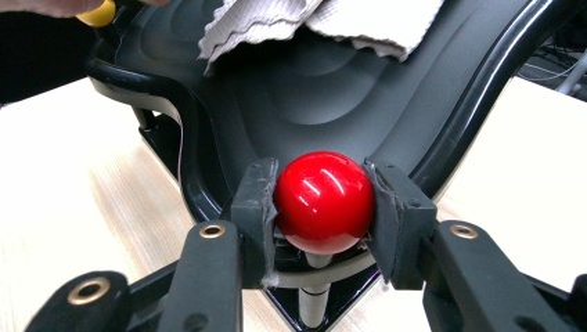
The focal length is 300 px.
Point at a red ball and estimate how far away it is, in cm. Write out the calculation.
Pixel: (324, 197)
Edge pixels: (324, 152), (324, 253)
Apparent span = 253 − 152 = 101 px
Actual span ≈ 3.0 cm
Distance from the camera = focal length × actual span / apparent span = 300 × 3.0 / 101 = 8.9 cm
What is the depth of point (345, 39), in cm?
16.2
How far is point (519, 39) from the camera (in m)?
0.12
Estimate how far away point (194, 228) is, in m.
0.07
